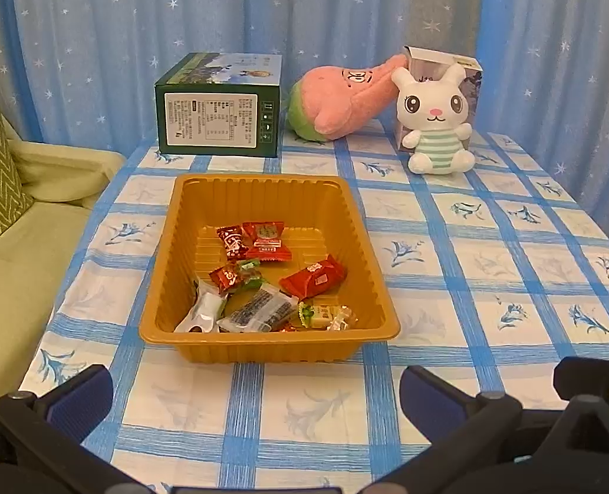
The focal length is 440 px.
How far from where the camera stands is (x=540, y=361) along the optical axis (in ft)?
1.390

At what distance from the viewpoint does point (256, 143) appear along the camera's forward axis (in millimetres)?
718

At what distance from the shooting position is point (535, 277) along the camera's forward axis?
1.774 ft

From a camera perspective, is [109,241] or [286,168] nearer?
[109,241]

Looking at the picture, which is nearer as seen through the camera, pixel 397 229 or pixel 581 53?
pixel 397 229

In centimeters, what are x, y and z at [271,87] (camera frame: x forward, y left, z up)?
(66.6, 4.8, 25.3)

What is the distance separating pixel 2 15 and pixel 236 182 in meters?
1.165

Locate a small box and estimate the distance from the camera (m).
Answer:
[445, 64], 0.700 m

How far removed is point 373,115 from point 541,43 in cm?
47.8

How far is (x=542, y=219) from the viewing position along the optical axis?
65.6cm

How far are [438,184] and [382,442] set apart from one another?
477 millimetres

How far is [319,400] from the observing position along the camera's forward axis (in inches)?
14.69

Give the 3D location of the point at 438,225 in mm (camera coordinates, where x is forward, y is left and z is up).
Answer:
(613, -194, 31)

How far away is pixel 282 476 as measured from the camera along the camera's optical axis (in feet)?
1.025

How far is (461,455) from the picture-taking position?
0.071 meters

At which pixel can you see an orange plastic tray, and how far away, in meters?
(263, 185), 0.549 meters

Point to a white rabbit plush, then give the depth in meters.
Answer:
[437, 123], 0.686 meters

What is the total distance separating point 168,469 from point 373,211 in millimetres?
444

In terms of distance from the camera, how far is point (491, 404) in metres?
0.090

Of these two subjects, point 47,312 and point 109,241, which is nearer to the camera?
point 109,241

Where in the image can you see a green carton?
(219,105)

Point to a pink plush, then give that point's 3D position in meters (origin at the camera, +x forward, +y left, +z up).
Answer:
[342, 96], at (0.745, -0.071, 0.264)
